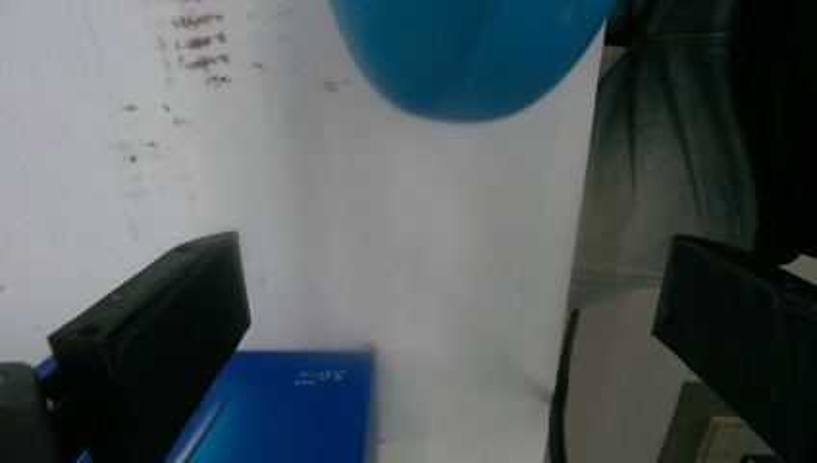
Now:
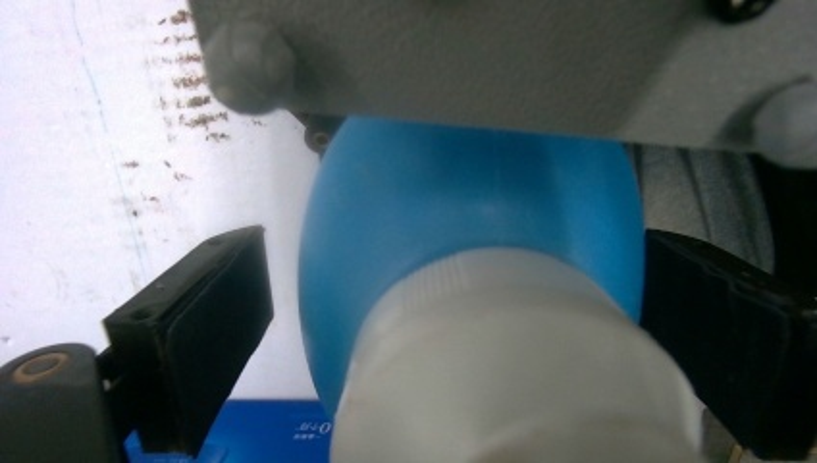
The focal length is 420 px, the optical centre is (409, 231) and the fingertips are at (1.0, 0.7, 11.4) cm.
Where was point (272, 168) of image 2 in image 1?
[274, 114]
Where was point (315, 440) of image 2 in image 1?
[315, 386]
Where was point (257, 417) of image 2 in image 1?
[257, 367]
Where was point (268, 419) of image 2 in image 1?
[269, 368]
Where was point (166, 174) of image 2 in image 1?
[165, 118]
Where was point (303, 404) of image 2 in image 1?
[302, 354]
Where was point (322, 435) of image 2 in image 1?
[322, 381]
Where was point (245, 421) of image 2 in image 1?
[247, 370]
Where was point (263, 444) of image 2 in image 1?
[264, 390]
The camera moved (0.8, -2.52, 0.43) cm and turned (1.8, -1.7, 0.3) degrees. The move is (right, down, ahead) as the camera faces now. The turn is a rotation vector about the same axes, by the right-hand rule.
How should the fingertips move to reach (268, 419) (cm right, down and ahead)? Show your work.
In image 1: (269, 368)
Lens distortion: small
With the camera's turn undone = (269, 368) rotated by (-1.8, 1.7, -0.3) degrees = (282, 382)
Disparity in y = 382 - 419 = -37 px
Pixels from centre = 382 - 231 = 151 px
Depth = (focal length * move down - pixels from centre * move ahead) / disparity = (420 * (-2.52) - 151 * 0.43) / (-37) = (-1058.4 - 64.93) / (-37) = -1123.33 / (-37) = 30.4 cm
Right of the camera = (x - centre x) * depth / focal length = (268 - 409) * 30.4 / 420 = -10.2 cm
Down from the camera = (y - centre y) * depth / focal length = (419 - 231) * 30.4 / 420 = 13.6 cm
From the fingertips = (right, down, depth) - fingertips = (-10.2, 13.6, 30.4) - (1.0, 0.7, 11.4) = (-11.2, 12.9, 19.0) cm
Between the fingers? no
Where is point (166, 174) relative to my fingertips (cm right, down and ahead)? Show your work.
In image 1: (165, 118)
Lens distortion: small
With the camera's turn undone = (165, 118) rotated by (-1.8, 1.7, -0.3) degrees = (183, 135)
Disparity in y = 135 - 174 = -39 px
Pixels from centre = 135 - 231 = -96 px
Depth = (focal length * move down - pixels from centre * move ahead) / disparity = (420 * (-2.52) - (-96) * 0.43) / (-39) = (-1058.4 - (-41.28)) / (-39) = -1017.12 / (-39) = 26.1 cm
Right of the camera = (x - centre x) * depth / focal length = (166 - 409) * 26.1 / 420 = -15.1 cm
Down from the camera = (y - centre y) * depth / focal length = (174 - 231) * 26.1 / 420 = -3.5 cm
From the fingertips = (right, down, depth) - fingertips = (-15.1, -3.5, 26.1) - (1.0, 0.7, 11.4) = (-16.1, -4.2, 14.7) cm
Between the fingers? no
